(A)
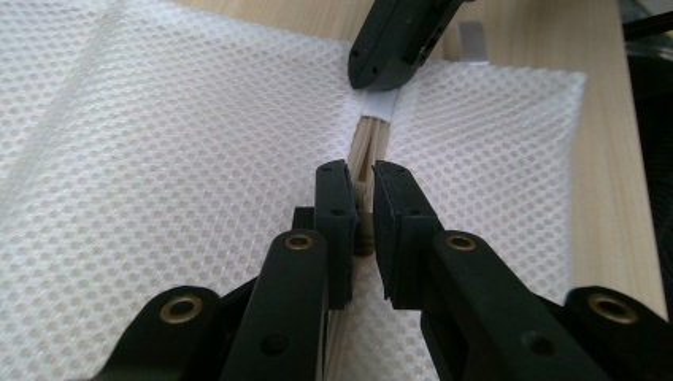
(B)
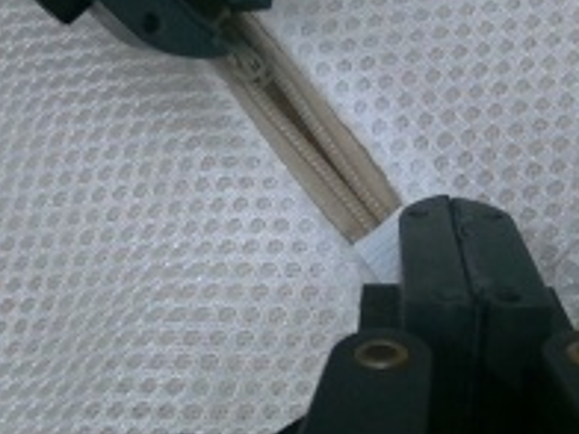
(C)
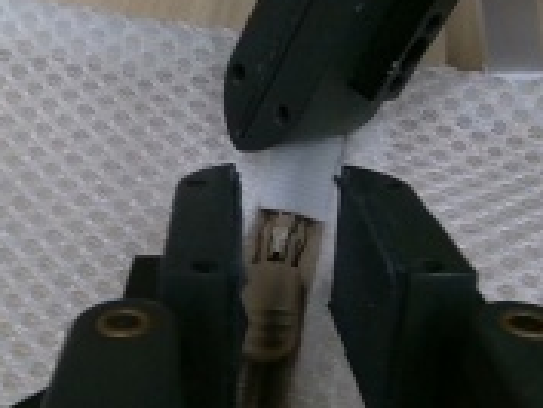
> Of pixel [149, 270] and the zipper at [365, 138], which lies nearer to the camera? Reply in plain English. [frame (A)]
Between pixel [149, 270] and the zipper at [365, 138], the one that comes first in depth is pixel [149, 270].
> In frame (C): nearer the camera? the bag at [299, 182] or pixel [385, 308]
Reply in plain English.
Depth-wise, of the bag at [299, 182] and pixel [385, 308], the nearer is pixel [385, 308].
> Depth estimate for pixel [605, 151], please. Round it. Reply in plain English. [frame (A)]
Seen from the camera, pixel [605, 151] lies at a depth of 15 cm.
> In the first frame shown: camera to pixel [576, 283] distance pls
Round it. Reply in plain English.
Seen from the camera, pixel [576, 283] lies at a depth of 12 cm.
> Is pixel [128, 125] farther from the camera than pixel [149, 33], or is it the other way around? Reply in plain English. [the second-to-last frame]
Comparing how far pixel [128, 125] and pixel [149, 33] are from the camera, the farther is pixel [128, 125].
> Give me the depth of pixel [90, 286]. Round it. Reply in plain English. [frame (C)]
From where the picture was taken, pixel [90, 286] is about 11 cm away.
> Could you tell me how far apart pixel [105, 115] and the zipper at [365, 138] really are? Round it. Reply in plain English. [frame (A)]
The distance from pixel [105, 115] to the zipper at [365, 138] is 10 cm.
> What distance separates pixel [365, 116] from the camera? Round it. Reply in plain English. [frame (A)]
Pixel [365, 116] lies at roughly 14 cm from the camera.
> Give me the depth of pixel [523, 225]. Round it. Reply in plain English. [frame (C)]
Measured from the camera, pixel [523, 225] is 12 cm away.
